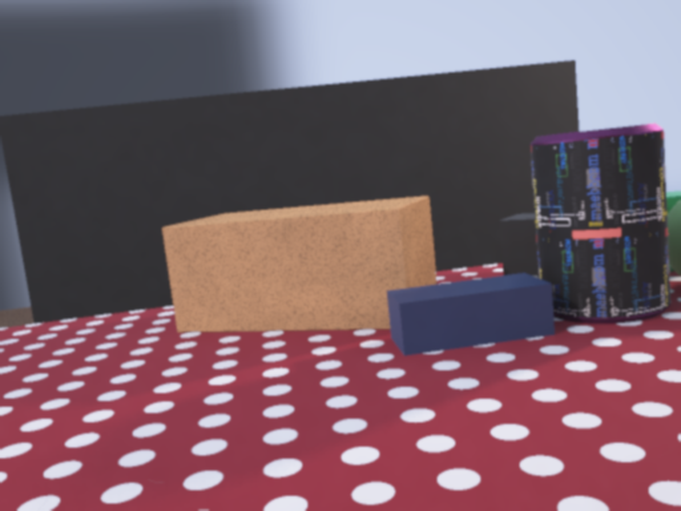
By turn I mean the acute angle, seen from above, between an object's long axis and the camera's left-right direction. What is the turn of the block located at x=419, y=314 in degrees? 6
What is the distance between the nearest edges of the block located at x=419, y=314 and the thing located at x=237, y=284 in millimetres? 14
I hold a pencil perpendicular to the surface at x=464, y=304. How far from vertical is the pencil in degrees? 90
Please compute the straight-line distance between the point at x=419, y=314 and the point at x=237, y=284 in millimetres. 146
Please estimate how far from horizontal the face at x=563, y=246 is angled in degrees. 90
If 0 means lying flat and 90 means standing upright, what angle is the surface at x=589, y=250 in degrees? 90
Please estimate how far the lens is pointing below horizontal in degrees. 8
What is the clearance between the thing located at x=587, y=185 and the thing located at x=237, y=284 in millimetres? 77
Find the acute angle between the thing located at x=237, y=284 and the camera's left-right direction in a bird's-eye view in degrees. 20
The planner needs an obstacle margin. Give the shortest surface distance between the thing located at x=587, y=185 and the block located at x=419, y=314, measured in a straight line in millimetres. 11
